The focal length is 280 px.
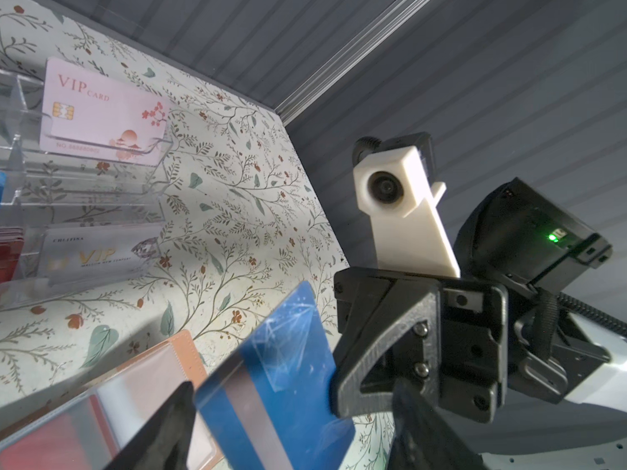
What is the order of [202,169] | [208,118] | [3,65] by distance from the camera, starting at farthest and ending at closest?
[208,118], [202,169], [3,65]

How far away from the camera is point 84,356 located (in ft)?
0.665

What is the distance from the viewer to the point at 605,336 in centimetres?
26.2

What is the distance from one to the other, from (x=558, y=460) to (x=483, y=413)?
34.9 cm

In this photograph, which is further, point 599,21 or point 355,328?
point 599,21

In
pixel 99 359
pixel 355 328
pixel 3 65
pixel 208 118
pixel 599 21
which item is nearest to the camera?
pixel 355 328

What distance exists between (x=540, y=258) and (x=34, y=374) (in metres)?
0.354

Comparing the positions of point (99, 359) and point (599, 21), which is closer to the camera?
point (99, 359)

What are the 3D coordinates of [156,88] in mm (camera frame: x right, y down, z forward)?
(-230, -200, 395)

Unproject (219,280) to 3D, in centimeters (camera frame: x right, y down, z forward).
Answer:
(-11.9, 5.4, 34.5)

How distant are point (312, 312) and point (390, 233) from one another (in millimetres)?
94

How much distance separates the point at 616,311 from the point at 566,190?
22.7 cm

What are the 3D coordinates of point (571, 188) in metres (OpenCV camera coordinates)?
(0.489, -0.083, 0.576)

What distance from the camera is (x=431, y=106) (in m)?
0.657

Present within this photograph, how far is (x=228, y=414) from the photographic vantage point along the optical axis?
0.269 ft

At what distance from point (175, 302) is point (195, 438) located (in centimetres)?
11.9

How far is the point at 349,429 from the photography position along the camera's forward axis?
0.436 feet

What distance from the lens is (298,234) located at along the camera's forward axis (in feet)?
1.843

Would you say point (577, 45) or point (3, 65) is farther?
point (577, 45)

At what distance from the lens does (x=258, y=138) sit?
0.592 meters

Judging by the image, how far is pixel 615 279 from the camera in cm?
56.5

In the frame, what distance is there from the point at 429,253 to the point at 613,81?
63.8cm

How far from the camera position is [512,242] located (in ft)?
0.685
